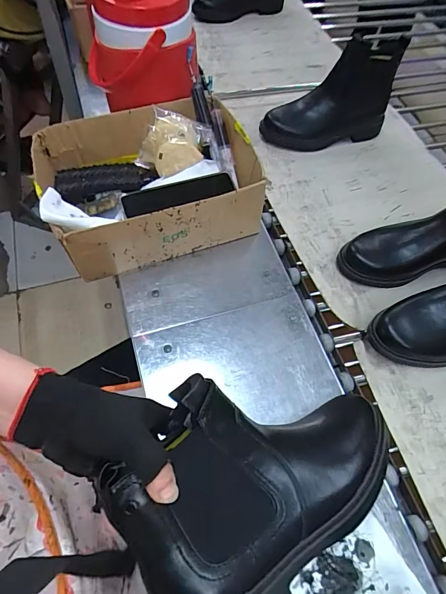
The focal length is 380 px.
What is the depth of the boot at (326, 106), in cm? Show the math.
Edges: (282, 149), (409, 38)
Real span ≈ 29.9 cm
Span in the image = √((409 − 282)² + (149 − 38)²) = 169 px
Depth = focal length × real span / span in the image = 380 × 29.9 / 169 = 67.2 cm
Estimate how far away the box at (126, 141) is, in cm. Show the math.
Edges: (51, 229), (261, 166)
Real span ≈ 31.3 cm
Span in the image = √((261 − 51)² + (229 − 166)²) = 219 px
Depth = focal length × real span / span in the image = 380 × 31.3 / 219 = 54.3 cm
